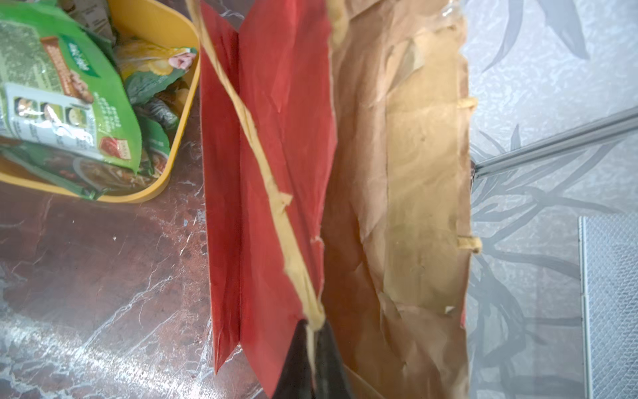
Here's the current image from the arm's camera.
Operator: Which one is deeper in the image, pixel <138, 37> or pixel <96, 291>?
Robot: Pixel <138, 37>.
Operator: what depth is pixel <422, 174> at
I need it in inches.
Robot: 5.3 inches.
Operator: Out of pixel <513, 131> and pixel <161, 237>, which one is the farther away?
Robot: Pixel <513, 131>.
Operator: If you measured from the camera, would pixel <555, 27> or pixel <112, 260> be closer?
Robot: Pixel <112, 260>.
Operator: How long would a straight line from pixel <555, 27> to pixel <422, 174> be, in inches?
Robot: 19.7 inches.
Operator: Measure how far pixel <112, 260> and pixel <96, 291> are from each other. I need it in inches.
Robot: 1.3 inches.
